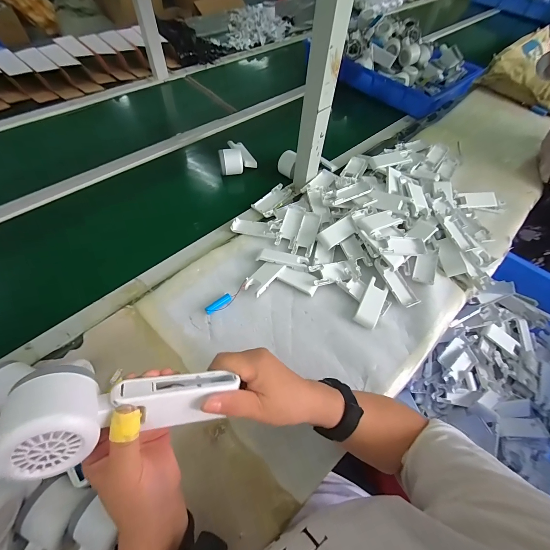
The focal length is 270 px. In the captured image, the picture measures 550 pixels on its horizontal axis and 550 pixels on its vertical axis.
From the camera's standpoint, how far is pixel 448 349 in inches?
23.93

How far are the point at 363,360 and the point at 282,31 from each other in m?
1.30

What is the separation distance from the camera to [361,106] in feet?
3.60

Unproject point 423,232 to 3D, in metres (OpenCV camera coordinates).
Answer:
(0.298, -0.085, 0.551)

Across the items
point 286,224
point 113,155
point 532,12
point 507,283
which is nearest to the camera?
point 286,224

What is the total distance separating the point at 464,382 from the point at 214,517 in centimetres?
53.8

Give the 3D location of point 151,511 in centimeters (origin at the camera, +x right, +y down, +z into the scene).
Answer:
(-10.1, 19.4, 22.5)

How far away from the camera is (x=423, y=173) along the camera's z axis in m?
0.67

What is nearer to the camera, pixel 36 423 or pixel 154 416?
pixel 36 423

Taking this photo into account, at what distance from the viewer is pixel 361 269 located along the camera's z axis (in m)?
0.53

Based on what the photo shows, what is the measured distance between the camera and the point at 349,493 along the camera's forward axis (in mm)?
433

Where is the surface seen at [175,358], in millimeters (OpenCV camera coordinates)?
(-159, 134, 437)

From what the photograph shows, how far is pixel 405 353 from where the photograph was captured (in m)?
0.46

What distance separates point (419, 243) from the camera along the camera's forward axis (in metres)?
0.53

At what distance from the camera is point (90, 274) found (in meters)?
0.83

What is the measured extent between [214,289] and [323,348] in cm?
22.2

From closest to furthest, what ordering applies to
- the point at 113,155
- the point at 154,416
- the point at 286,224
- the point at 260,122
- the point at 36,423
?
the point at 36,423
the point at 154,416
the point at 286,224
the point at 260,122
the point at 113,155

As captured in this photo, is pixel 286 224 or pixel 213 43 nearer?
pixel 286 224

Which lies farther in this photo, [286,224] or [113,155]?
[113,155]

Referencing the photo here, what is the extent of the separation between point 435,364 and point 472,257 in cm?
24.3

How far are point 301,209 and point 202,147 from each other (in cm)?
43.5

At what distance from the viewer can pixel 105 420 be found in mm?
211

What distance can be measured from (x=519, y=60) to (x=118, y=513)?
134.8cm
